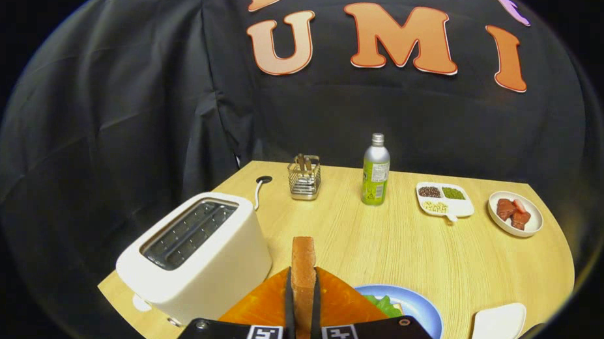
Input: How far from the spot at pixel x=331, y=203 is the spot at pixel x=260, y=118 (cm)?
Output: About 63.9 cm
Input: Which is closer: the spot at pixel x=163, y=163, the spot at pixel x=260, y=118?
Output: The spot at pixel x=163, y=163
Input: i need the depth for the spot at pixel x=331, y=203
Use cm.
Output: About 53.9 cm
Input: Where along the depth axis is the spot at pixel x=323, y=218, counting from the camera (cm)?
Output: About 48.3 cm
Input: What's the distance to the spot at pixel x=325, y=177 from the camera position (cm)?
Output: About 68.0 cm
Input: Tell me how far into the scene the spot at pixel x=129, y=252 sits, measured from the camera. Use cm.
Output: About 17.5 cm
